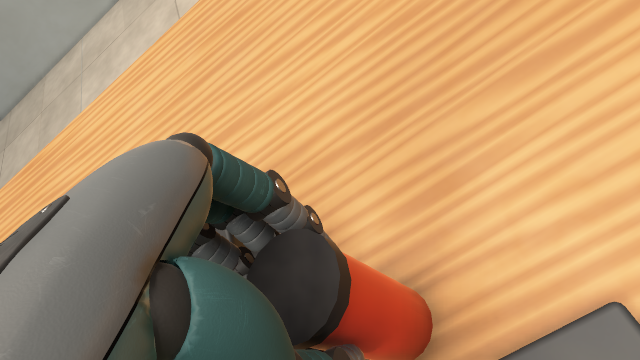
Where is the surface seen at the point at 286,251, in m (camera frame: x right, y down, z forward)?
(-0.013, 0.028, 0.173)

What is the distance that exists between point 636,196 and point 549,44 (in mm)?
99

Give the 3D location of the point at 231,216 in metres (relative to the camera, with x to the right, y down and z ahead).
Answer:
(-0.037, 0.015, 0.190)

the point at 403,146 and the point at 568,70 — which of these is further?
the point at 403,146

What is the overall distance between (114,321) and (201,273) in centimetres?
2.3

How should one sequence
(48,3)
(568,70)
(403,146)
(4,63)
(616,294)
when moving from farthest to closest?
(4,63) > (48,3) > (403,146) > (568,70) > (616,294)

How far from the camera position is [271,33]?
1.339ft

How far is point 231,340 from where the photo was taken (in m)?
0.097

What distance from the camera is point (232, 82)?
411 mm

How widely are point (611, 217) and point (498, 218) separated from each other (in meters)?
0.049

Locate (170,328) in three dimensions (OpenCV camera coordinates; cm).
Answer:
(-3.0, 3.0, 9.0)

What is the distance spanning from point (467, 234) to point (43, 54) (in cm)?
348.1

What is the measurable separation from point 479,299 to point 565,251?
0.045 metres

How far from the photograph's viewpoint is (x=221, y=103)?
0.408 metres

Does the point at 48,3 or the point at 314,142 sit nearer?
the point at 314,142

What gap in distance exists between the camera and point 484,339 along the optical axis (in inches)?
8.32

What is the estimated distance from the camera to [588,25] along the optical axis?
244mm

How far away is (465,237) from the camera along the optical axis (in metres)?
0.236

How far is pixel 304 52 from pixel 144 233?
0.300 m

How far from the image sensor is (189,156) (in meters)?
0.126

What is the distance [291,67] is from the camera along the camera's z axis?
37.2 centimetres

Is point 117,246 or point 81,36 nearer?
point 117,246

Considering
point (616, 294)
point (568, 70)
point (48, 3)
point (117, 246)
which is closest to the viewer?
point (117, 246)
